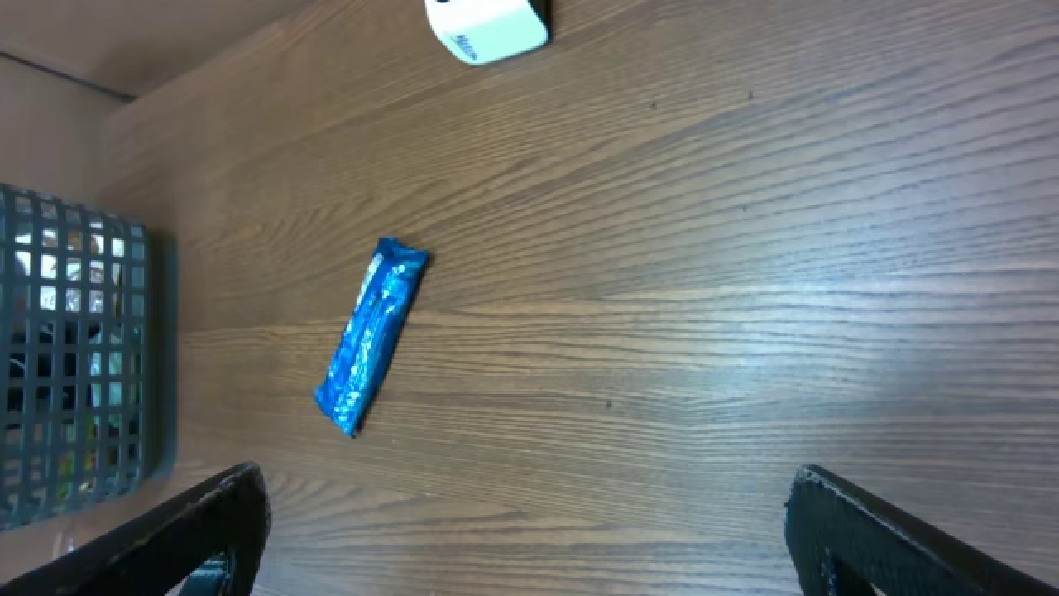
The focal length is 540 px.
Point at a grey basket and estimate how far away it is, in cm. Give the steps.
Location: (75, 297)
Edges: (77, 206), (77, 509)
Apparent size = 509 − 206 = 303 px
Real size ≈ 34.9 cm
Depth = focal length × real size ÷ apparent size = 540 × 34.9 ÷ 303 = 62.2 cm
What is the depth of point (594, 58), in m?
0.422
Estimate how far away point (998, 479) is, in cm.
27.7
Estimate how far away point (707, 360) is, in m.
0.358
